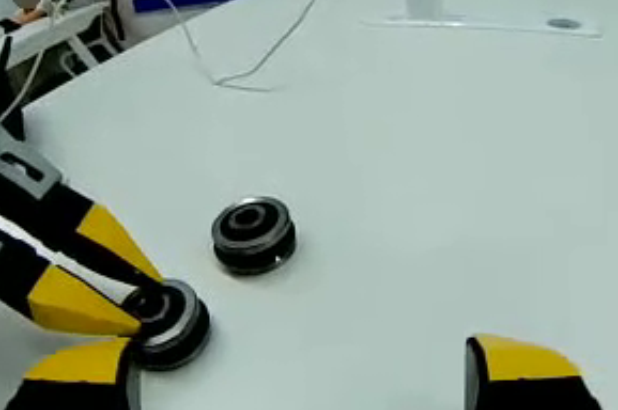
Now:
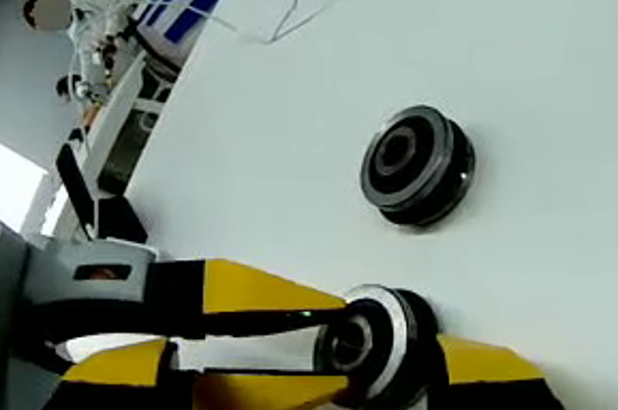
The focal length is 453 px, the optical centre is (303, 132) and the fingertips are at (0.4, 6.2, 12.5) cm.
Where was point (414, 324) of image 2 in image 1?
[194, 322]
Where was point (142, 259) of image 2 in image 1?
[52, 175]
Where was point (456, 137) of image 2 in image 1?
[287, 234]
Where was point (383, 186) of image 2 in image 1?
[226, 232]
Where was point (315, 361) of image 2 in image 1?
[124, 303]
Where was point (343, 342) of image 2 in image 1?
[147, 304]
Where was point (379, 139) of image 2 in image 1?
[243, 204]
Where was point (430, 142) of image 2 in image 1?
[271, 226]
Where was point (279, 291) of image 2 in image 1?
[128, 249]
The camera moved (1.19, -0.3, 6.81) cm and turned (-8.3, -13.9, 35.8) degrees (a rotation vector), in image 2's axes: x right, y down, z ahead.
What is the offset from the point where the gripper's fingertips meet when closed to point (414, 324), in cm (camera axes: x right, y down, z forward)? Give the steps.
In image 1: (194, 322)
Lens distortion: too large to triangulate
Estimated depth ≈ 12.2 cm
Right of the camera ≈ 3.3 cm
Down from the camera ≈ 5.7 cm
Offset = (right, down, depth) - fingertips = (3.3, 5.7, 12.2) - (0.4, 6.2, 12.5) = (2.9, -0.5, -0.3) cm
Is that point where the fingertips would close? maybe
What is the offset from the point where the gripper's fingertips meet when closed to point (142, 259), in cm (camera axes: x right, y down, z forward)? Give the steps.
In image 1: (52, 175)
Lens distortion: too large to triangulate
Estimated depth ≈ 15.3 cm
Right of the camera ≈ -5.9 cm
Down from the camera ≈ 4.6 cm
Offset = (right, down, depth) - fingertips = (-5.9, 4.6, 15.3) - (0.4, 6.2, 12.5) = (-6.3, -1.6, 2.8) cm
Is that point where the fingertips would close? no
